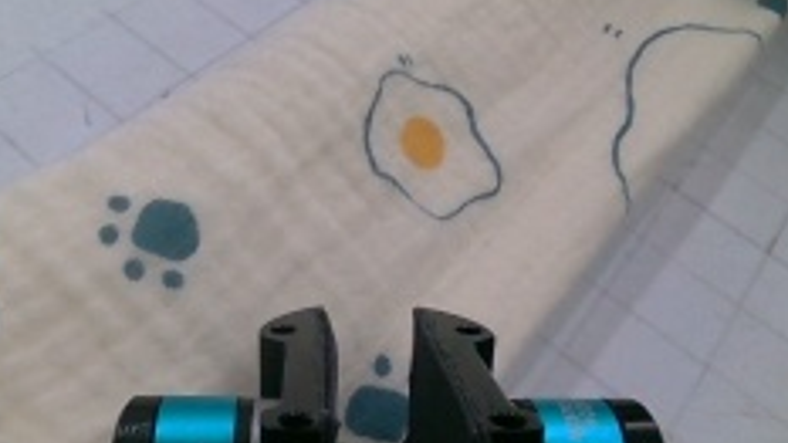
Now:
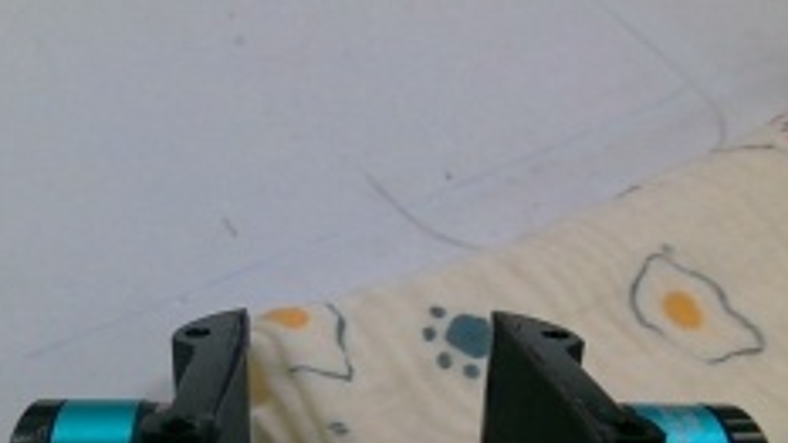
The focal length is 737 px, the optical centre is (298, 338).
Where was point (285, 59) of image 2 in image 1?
out of view
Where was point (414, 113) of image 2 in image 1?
out of view
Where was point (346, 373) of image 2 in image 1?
moved
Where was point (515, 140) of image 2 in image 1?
out of view
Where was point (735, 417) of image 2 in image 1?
on the gripper
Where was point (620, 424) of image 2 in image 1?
on the gripper
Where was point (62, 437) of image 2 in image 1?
on the gripper
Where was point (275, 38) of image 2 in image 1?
out of view
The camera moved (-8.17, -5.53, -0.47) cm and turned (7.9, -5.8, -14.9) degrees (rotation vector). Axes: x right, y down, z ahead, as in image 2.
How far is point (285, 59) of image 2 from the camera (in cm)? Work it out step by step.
Same point in image 1: out of view, so can't triangulate
Estimated depth ≈ 21.0 cm
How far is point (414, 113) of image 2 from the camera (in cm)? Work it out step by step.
Same point in image 1: out of view, so can't triangulate
Estimated depth ≈ 21.0 cm
